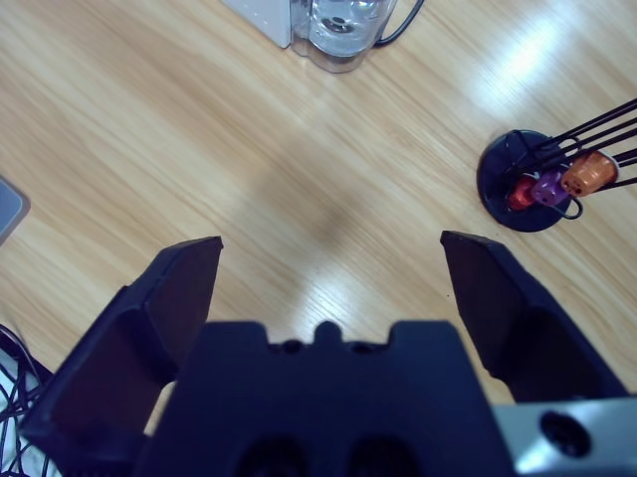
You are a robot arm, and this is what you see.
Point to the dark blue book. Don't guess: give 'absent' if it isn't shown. absent
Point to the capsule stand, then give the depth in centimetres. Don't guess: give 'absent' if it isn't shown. x=532, y=183, 27.7 centimeters
